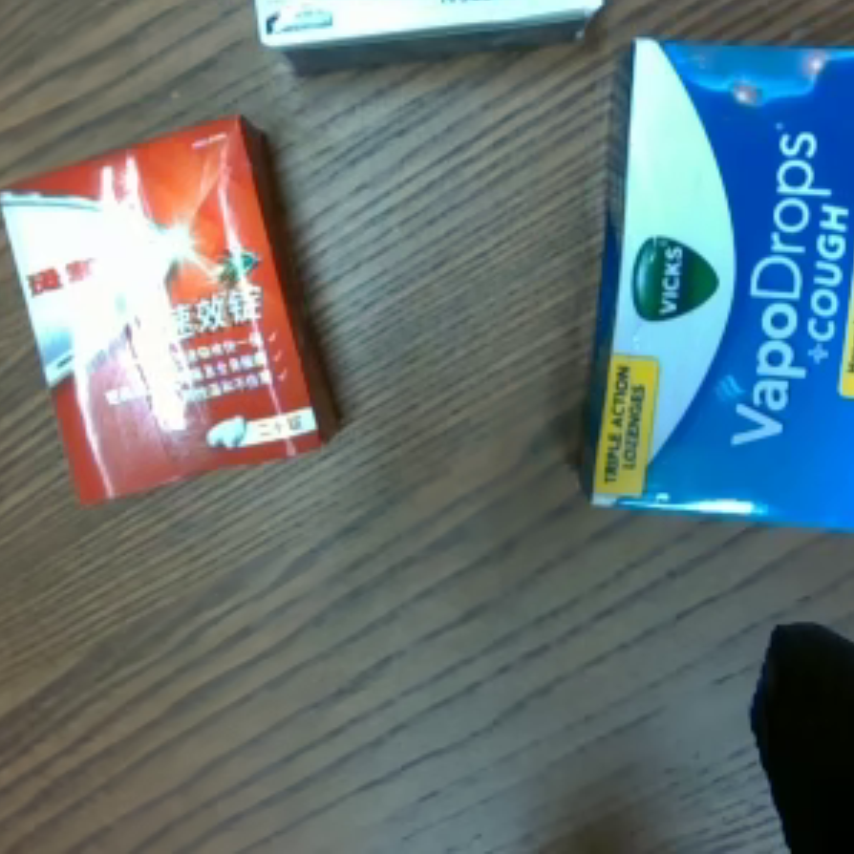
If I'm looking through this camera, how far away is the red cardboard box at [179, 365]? ~24 cm
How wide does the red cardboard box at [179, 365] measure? ~7 cm
